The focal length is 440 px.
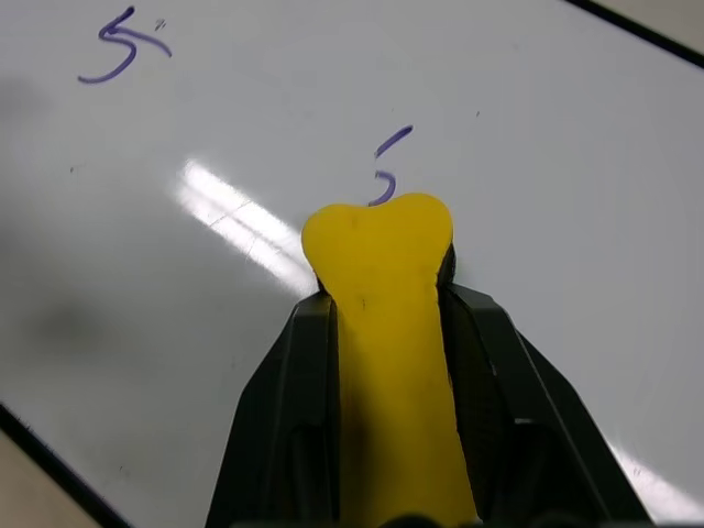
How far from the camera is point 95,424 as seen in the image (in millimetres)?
106

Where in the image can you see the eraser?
[387,319]

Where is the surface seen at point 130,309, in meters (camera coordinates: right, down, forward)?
(-0.058, 0.013, 0.117)

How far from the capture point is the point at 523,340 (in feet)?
0.250

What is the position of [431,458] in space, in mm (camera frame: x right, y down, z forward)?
(16, 37, 83)

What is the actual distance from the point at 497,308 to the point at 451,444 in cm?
2.8

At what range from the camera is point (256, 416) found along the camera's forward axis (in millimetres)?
64

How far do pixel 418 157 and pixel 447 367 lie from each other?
0.068 m

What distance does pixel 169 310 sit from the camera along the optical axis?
0.117m

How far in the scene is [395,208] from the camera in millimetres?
101

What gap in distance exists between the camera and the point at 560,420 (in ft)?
0.202

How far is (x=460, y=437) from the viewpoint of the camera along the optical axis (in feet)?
0.274

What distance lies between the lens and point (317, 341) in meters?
0.075

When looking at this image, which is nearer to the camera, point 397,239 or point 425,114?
point 397,239

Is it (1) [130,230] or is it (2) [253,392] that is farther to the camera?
(1) [130,230]

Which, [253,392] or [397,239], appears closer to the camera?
[253,392]

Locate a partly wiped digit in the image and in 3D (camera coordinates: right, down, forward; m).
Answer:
(392, 182), at (0.013, -0.024, 0.128)

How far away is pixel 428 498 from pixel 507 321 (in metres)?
0.037

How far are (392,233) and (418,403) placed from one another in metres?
0.037
